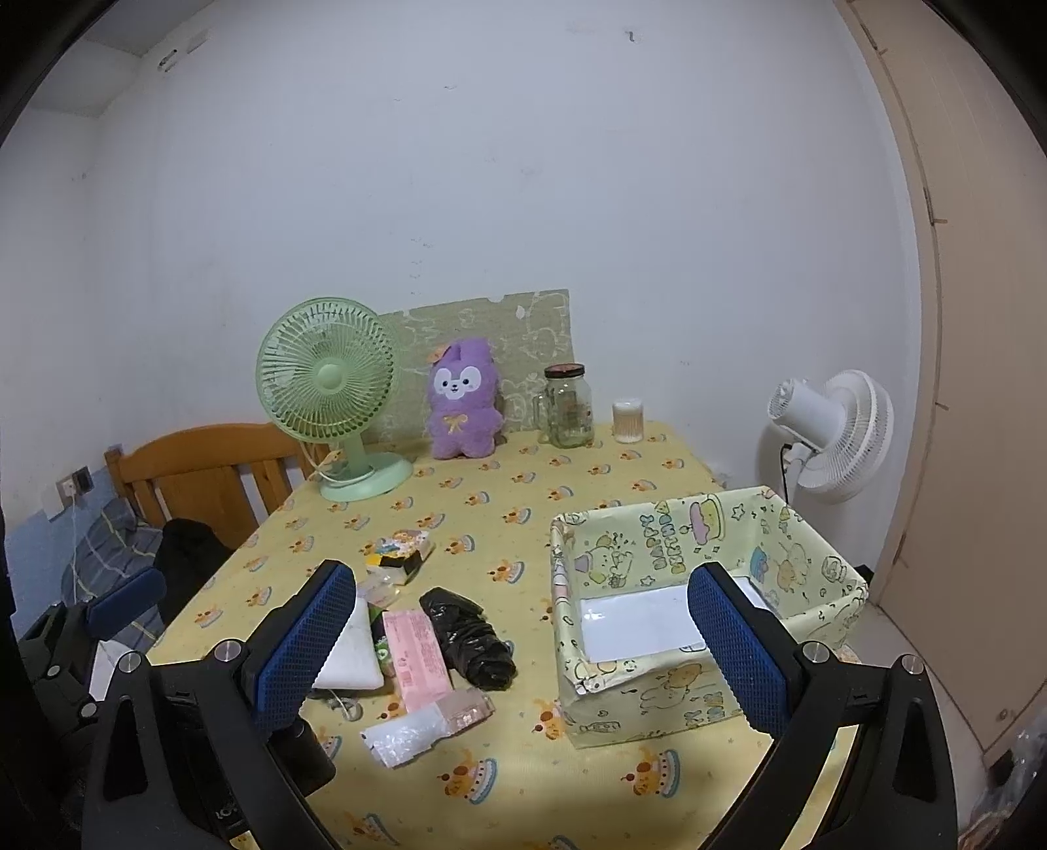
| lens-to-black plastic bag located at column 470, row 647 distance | 10.8 inches. |
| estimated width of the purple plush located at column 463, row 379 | 4.8 inches. |
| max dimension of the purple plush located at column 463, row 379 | 8.6 inches. |
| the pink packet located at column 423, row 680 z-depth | 10.3 inches. |
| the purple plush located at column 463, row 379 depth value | 27.9 inches. |
